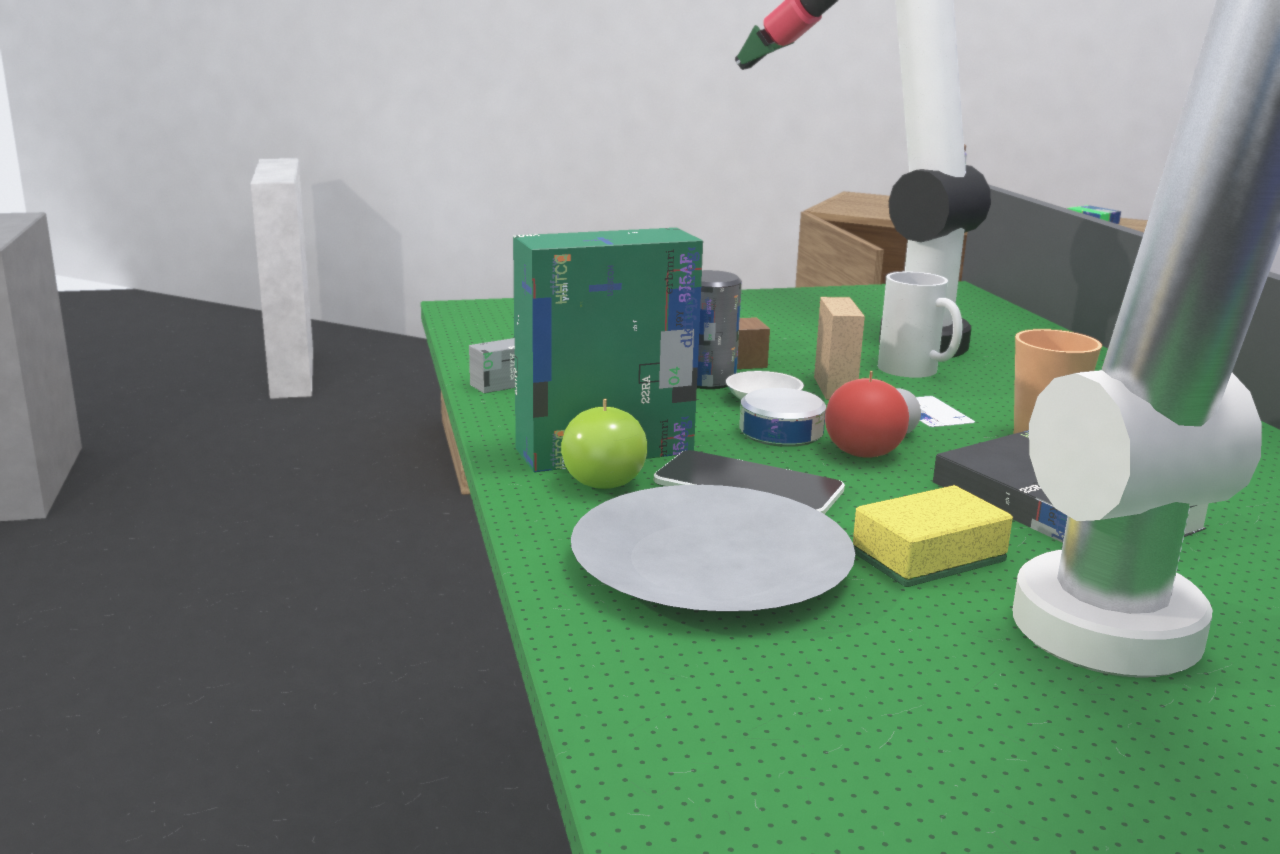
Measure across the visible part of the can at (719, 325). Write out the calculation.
True size ≈ 12.9 cm
Endpoints: (716, 388), (722, 271)
Size in pixels = √((722 − 716)² + (388 − 271)²) = 117 px
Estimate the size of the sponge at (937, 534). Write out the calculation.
True size ≈ 12.4 cm
Endpoints: (855, 553), (1012, 518)
Size in pixels = √((1012 − 855)² + (553 − 518)²) = 161 px
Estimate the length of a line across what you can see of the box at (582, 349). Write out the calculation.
True size ≈ 17.0 cm
Endpoints: (514, 351), (698, 348)
Size in pixels = √((698 − 514)² + (351 − 348)²) = 184 px
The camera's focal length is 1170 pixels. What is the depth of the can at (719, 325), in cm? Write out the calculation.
Distance from the camera = focal length × true size / size in pixels = 1170 × 12.9 / 117 = 129.0 cm
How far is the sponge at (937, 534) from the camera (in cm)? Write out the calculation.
Distance from the camera = focal length × true size / size in pixels = 1170 × 12.4 / 161 = 90.1 cm
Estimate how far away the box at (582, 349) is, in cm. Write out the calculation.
Distance from the camera = focal length × true size / size in pixels = 1170 × 17.0 / 184 = 108.1 cm
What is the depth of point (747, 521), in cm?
97.1
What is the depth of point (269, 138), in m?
4.678
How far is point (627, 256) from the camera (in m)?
1.036
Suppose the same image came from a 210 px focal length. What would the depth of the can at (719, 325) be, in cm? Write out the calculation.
Distance from the camera = focal length × true size / size in pixels = 210 × 12.9 / 117 = 23.2 cm
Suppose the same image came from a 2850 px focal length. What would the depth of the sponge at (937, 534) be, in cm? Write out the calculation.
Distance from the camera = focal length × true size / size in pixels = 2850 × 12.4 / 161 = 219.5 cm
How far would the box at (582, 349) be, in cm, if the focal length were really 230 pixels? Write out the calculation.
Distance from the camera = focal length × true size / size in pixels = 230 × 17.0 / 184 = 21.2 cm
